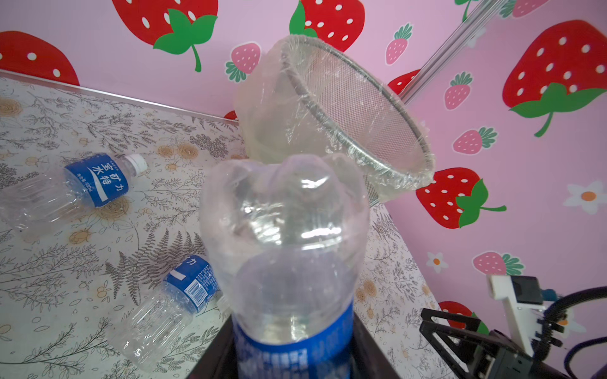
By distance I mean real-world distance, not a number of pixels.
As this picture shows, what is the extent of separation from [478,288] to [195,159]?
795mm

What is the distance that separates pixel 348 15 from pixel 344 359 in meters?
0.620

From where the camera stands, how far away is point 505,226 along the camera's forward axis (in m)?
0.538

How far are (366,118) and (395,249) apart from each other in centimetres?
40.0

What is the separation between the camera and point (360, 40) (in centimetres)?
54.8

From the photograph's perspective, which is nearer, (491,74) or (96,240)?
(96,240)

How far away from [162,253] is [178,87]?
36.3cm

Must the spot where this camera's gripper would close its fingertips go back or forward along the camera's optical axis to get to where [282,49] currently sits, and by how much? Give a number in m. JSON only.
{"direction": "forward", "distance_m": 0.156}

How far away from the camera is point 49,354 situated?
23.2cm

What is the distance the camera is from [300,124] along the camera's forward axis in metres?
0.218

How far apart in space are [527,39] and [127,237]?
0.925 metres

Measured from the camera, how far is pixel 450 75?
2.095 ft

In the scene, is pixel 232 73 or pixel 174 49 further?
pixel 232 73

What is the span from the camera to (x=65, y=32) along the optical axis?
364mm

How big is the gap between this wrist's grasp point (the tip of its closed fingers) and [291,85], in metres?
0.211

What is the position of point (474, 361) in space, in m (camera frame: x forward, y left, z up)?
(0.251, -0.214, -0.179)

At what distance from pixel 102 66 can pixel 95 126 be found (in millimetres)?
122

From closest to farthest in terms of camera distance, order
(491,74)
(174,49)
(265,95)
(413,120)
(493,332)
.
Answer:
(265,95), (493,332), (413,120), (174,49), (491,74)

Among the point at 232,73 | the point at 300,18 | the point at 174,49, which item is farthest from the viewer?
the point at 232,73

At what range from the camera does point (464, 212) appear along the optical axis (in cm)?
61.0

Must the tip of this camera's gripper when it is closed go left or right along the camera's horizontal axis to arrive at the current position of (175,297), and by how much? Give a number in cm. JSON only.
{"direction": "left", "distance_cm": 14.9}

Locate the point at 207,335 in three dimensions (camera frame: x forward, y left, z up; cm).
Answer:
(30.8, 12.7, -18.4)

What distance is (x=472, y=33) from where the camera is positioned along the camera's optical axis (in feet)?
1.943

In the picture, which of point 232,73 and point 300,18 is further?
point 232,73

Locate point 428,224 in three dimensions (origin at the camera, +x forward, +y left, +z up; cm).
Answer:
(69.1, -43.4, -7.8)

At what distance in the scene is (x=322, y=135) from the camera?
21.4 centimetres

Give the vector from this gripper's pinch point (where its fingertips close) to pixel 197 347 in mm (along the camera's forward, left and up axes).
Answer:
(202, 134, -142)
